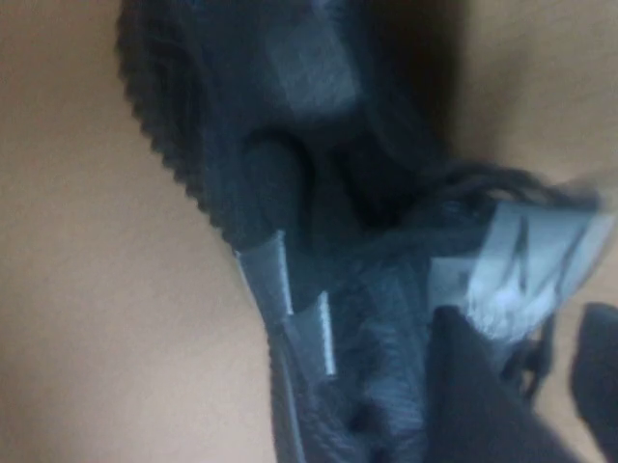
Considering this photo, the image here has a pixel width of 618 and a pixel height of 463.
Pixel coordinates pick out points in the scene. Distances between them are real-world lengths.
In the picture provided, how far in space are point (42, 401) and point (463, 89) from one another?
0.183 meters

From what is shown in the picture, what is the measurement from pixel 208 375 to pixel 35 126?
109 mm

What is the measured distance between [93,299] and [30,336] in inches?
0.94

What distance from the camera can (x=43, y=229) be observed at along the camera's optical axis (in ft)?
0.679

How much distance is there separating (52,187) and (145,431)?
95 mm

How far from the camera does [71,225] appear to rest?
0.687 feet

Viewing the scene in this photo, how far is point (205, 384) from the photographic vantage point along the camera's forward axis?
0.739ft

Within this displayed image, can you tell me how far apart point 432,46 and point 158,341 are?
5.67 inches

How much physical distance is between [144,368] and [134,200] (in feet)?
0.206

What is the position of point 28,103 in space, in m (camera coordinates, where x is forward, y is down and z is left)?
(0.203, -0.048, 0.096)

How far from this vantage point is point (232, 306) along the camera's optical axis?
227 mm

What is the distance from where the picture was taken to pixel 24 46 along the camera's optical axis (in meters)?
0.202

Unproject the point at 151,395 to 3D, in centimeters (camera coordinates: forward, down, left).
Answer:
(21.9, 5.7, 5.8)

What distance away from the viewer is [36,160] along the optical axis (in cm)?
20.5

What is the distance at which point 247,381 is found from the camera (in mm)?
230

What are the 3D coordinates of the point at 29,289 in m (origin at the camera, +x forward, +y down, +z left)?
(0.206, 0.016, 0.097)

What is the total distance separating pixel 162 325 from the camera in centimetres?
22.0

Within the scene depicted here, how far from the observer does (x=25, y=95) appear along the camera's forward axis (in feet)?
0.664
